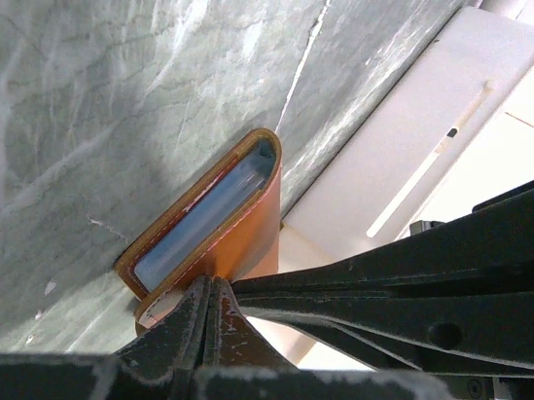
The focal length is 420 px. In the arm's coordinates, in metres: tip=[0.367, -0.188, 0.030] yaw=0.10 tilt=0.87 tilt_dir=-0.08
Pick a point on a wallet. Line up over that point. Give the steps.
Wallet: pixel (211, 237)
Going straight down, the gripper lands at: (166, 248)
Offset right in the image ≈ 0.006 m
Offset up in the image ≈ 0.020 m
Image right, in the arm's axes = (cos(yaw), sin(yaw)) = (cos(0.10), sin(0.10)) = (0.995, 0.100)
Image up, in the arm's axes = (-sin(yaw), cos(yaw)) = (-0.100, 0.995)
Move = offset right × image right + offset up × image up = 0.006 × (0.995, 0.100) + 0.020 × (-0.100, 0.995) = (0.004, 0.021) m
New position = tip + move = (0.367, -0.188) + (0.004, 0.021) = (0.371, -0.167) m
Length of the move = √(0.004² + 0.021²) = 0.021 m
Lined up already (within 0.02 m)? 0.021 ≥ 0.02, so no
